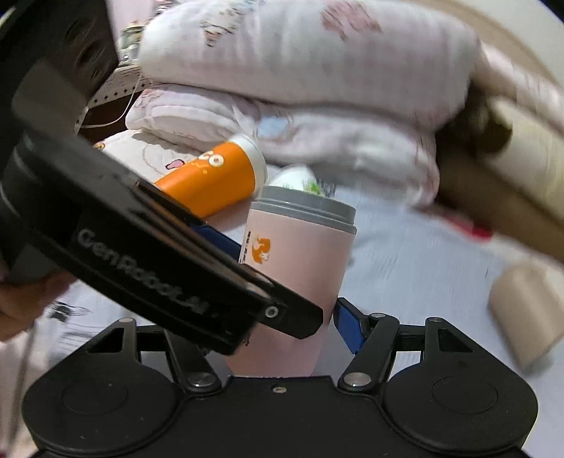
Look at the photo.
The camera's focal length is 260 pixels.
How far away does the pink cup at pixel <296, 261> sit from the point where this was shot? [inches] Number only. 4.4
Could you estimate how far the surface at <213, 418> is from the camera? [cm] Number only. 4.4
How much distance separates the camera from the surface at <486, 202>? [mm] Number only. 381
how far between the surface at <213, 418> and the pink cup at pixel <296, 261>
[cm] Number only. 7.6
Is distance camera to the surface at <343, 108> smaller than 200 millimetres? no
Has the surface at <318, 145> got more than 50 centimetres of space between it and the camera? no
